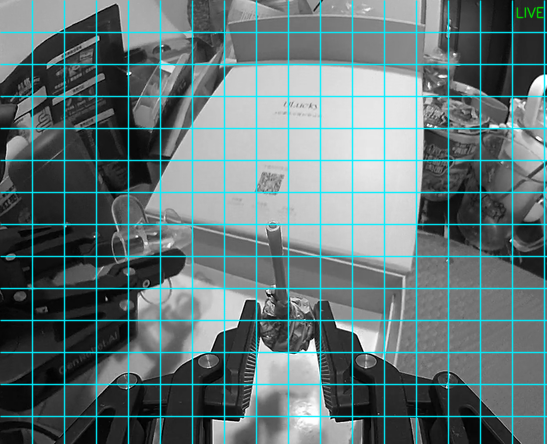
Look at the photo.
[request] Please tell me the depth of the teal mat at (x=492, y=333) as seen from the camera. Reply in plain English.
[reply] The distance between the lens and the teal mat at (x=492, y=333) is 6.2 in.
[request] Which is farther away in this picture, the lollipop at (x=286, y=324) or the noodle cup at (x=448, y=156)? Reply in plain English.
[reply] Looking at the lollipop at (x=286, y=324) and the noodle cup at (x=448, y=156), the one further back is the noodle cup.
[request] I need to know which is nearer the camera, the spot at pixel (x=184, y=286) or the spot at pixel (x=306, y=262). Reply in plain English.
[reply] The spot at pixel (x=184, y=286) and the spot at pixel (x=306, y=262) differ in depth, and the closer of them is the spot at pixel (x=306, y=262).
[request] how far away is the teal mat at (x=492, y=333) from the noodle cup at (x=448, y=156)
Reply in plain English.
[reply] As the crow flies, the noodle cup at (x=448, y=156) to the teal mat at (x=492, y=333) is 7.3 in.
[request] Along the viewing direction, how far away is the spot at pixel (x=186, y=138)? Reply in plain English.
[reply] The z-distance from the camera to the spot at pixel (x=186, y=138) is 10.1 in.
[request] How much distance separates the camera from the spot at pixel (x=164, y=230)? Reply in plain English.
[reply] The spot at pixel (x=164, y=230) has a depth from the camera of 6.7 in.
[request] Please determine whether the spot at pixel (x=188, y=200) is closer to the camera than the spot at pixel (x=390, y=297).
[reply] No.
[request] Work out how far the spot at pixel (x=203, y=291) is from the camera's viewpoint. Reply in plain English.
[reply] Looking through the camera, the spot at pixel (x=203, y=291) is about 9.0 in away.
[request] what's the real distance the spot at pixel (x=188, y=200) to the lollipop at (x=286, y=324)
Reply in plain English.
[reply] Measured in 3D, the distance from the spot at pixel (x=188, y=200) to the lollipop at (x=286, y=324) is 6.0 in.
